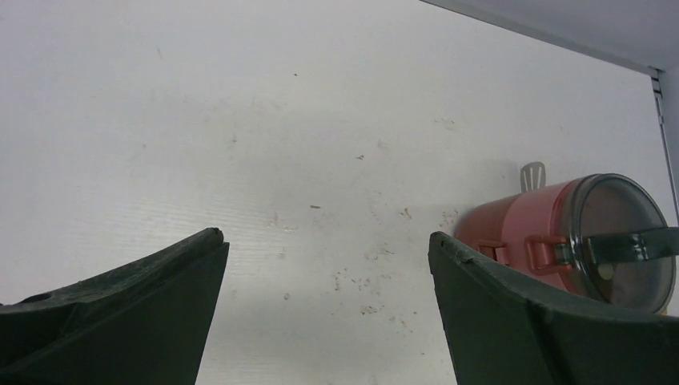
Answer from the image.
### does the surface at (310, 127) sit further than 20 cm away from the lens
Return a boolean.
true

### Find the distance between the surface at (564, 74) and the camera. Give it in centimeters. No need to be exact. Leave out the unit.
63

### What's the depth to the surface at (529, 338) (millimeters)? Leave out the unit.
69

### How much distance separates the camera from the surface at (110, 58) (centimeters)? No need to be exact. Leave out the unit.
39

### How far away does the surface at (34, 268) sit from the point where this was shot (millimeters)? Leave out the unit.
327

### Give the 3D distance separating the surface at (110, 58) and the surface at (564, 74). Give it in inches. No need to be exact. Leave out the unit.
28

